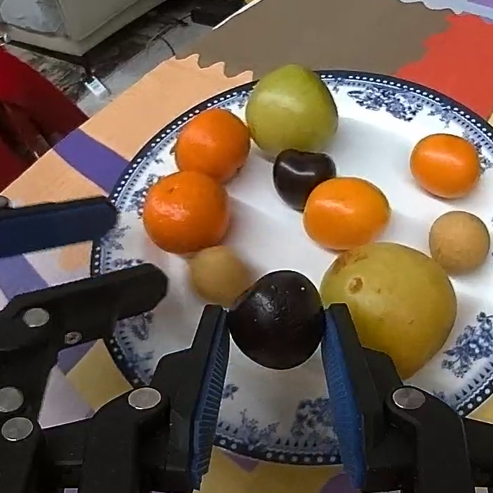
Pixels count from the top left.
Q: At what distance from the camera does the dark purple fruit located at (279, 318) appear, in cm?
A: 10.7 cm
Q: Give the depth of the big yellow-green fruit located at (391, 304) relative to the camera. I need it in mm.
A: 127 mm
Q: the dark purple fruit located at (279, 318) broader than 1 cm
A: yep
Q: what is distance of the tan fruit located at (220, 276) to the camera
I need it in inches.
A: 6.6 in
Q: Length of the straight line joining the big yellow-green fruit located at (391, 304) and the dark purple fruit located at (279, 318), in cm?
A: 4.0 cm
